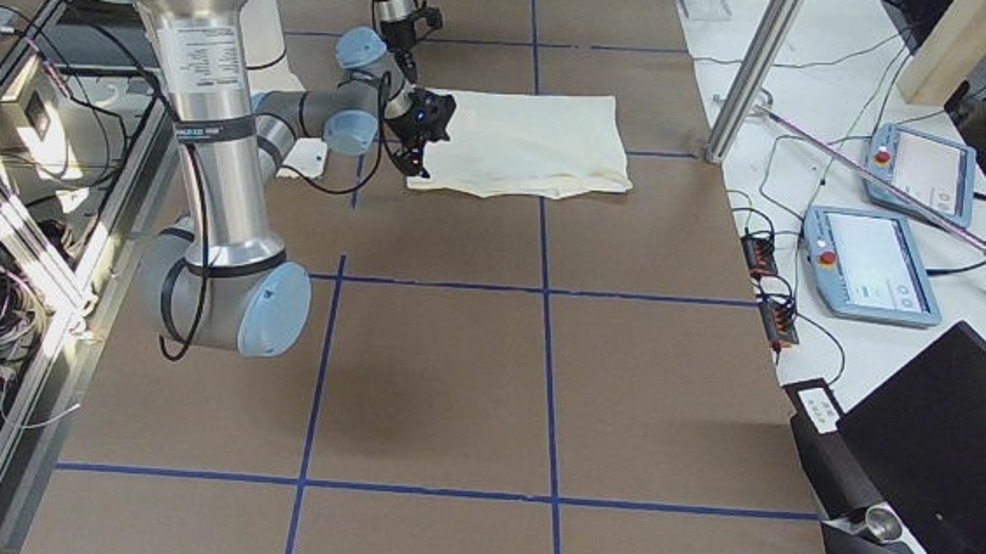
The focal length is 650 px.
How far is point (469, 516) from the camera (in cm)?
99.2
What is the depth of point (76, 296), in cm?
210.3
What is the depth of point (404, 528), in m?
0.980
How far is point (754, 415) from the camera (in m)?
1.089
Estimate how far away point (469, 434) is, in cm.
106.8
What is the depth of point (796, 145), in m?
1.629
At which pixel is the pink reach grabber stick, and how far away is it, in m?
(764, 109), 1.680 m
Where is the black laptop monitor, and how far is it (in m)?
(918, 439), 0.870 m
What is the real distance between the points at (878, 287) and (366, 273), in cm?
105.8
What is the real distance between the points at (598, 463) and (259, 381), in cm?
58.5
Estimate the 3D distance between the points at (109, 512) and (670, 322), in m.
1.005
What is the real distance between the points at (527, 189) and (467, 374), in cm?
47.0
